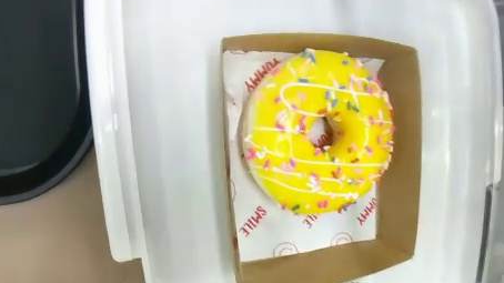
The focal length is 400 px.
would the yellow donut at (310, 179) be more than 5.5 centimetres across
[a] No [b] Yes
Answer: b
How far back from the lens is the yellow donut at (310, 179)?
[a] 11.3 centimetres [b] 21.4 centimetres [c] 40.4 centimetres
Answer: b
